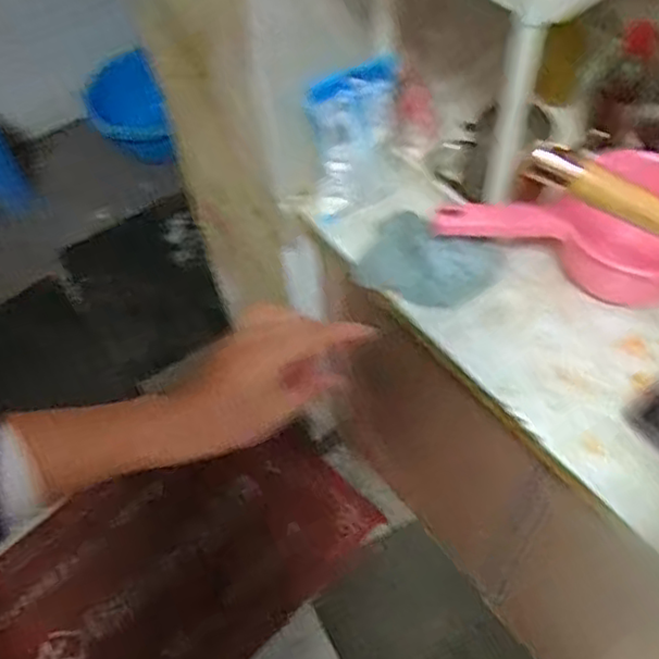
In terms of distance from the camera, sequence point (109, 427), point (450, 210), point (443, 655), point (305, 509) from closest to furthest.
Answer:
point (109, 427) → point (450, 210) → point (443, 655) → point (305, 509)

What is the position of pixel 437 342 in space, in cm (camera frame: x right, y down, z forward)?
(11.3, 1.3, 71.8)

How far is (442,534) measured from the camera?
1.23 meters

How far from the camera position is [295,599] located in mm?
1236

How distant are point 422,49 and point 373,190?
0.18 metres

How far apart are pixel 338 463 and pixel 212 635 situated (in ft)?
1.27

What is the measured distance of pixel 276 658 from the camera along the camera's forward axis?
1186 mm

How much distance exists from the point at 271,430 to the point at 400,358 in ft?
2.62

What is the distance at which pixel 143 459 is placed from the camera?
0.42m

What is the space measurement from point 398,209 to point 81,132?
125.4cm

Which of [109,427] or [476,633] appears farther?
[476,633]

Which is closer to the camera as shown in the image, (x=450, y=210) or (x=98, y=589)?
(x=450, y=210)

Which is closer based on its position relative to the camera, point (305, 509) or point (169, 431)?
point (169, 431)

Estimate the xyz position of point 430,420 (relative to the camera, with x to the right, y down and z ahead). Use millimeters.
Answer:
(180, 163, 1235)

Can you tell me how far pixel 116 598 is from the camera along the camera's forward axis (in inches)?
49.77

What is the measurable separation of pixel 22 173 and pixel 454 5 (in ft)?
4.67

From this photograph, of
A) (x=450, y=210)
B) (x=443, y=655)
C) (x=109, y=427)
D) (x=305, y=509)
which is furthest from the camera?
(x=305, y=509)

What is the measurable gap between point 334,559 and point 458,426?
0.34 meters

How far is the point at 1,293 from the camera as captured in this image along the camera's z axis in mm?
1748

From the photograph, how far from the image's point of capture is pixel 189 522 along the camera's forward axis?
132.1 cm

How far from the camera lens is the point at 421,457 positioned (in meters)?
1.26

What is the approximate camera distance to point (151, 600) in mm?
1266

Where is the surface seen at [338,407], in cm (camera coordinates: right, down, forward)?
(1.7, 14.4, 127.0)
